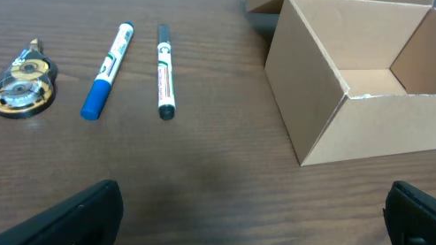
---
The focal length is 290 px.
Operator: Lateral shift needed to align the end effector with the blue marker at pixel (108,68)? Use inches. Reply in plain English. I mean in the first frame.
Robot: To line the gripper up with the blue marker at pixel (108,68), it needs to move 5.5 inches to the left.
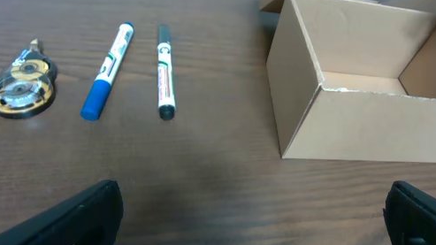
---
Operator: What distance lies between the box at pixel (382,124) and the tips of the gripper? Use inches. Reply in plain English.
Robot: Straight-line range from the fingertips to the box at pixel (382,124): 7.3 inches.
